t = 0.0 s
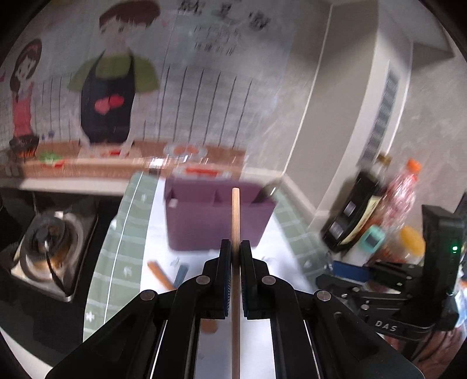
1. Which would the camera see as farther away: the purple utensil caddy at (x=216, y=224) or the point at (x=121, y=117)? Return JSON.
{"value": "point at (x=121, y=117)"}
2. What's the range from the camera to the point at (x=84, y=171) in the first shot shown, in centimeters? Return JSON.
{"value_cm": 38.3}
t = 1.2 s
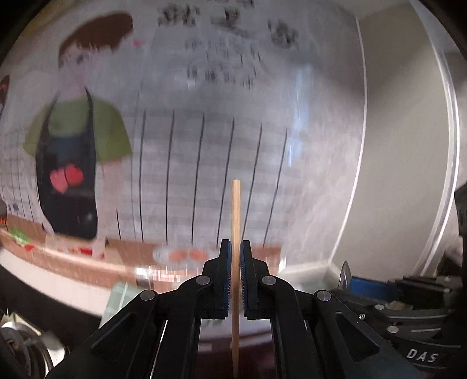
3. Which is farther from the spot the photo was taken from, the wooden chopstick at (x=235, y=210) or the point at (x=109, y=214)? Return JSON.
{"value": "point at (x=109, y=214)"}
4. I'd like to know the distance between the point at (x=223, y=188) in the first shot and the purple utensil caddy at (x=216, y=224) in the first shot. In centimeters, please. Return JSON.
{"value_cm": 7.9}
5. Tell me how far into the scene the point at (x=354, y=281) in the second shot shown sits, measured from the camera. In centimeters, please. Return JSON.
{"value_cm": 12.3}
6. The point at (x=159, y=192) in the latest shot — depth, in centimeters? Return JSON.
{"value_cm": 23.8}
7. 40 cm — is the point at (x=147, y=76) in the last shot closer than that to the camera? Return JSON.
{"value": true}
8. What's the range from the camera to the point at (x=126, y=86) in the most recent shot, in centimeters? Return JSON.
{"value_cm": 18.0}
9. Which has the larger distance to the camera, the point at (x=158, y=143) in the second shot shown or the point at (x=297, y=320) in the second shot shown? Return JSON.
{"value": "point at (x=158, y=143) in the second shot shown"}
